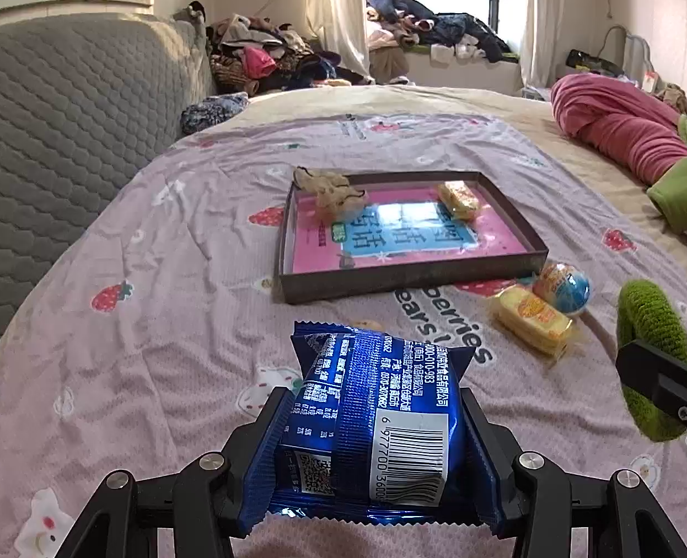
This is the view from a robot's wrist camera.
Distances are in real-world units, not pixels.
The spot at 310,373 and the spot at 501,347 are 224mm apart.
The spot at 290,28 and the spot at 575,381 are 2638mm apart.
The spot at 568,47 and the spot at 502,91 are 903mm apart.
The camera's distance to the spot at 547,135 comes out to 837mm.
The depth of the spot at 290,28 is 1955mm.
